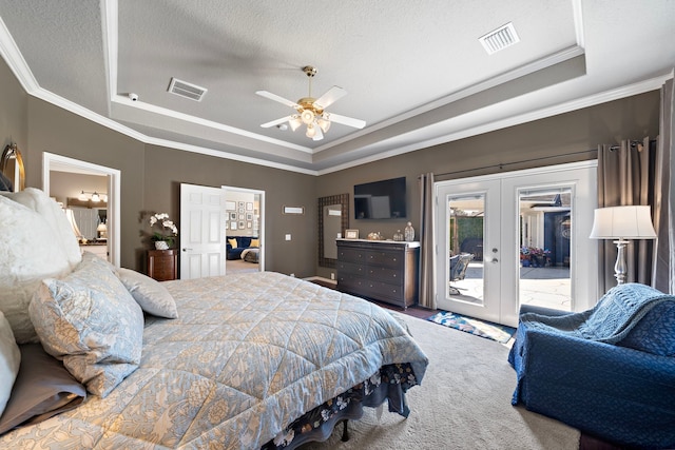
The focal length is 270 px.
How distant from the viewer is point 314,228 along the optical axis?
20.9ft

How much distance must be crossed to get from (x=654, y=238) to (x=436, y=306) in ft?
8.05

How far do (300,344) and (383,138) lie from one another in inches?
143

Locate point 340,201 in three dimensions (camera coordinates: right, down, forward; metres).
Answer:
(0.06, -0.50, 5.80)

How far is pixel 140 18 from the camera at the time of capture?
6.87 feet

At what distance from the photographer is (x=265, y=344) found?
123 cm

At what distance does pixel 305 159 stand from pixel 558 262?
4.40 metres

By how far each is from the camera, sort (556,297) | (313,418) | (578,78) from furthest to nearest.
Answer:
(556,297)
(578,78)
(313,418)

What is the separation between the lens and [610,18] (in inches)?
70.6

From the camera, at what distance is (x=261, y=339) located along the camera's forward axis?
125 centimetres

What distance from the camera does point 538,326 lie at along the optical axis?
2.10 meters

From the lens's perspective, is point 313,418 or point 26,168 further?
point 26,168

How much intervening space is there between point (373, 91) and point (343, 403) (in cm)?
315

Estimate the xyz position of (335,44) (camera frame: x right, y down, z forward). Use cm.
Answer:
(-1, -161, 241)

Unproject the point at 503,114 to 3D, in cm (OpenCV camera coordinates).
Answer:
(201, -134, 328)

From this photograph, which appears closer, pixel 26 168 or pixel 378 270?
pixel 26 168

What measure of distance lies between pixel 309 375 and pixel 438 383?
1.48 metres

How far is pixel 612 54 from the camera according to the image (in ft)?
7.06

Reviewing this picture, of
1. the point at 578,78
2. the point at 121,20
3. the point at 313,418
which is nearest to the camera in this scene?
the point at 313,418

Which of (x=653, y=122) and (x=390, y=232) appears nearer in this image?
(x=653, y=122)

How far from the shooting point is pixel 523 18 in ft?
6.92

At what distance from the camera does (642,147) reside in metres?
2.52

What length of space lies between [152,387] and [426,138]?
4229mm
